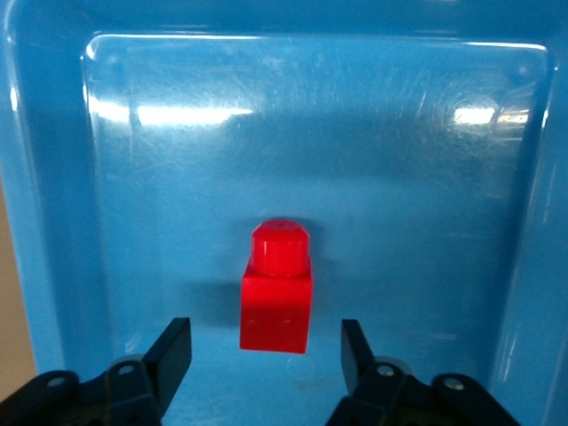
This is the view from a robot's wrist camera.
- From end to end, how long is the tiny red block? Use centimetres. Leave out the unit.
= 6.1
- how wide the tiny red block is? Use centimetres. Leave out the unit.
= 3.1
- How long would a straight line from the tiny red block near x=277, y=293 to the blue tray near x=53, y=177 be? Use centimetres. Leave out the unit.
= 11.2
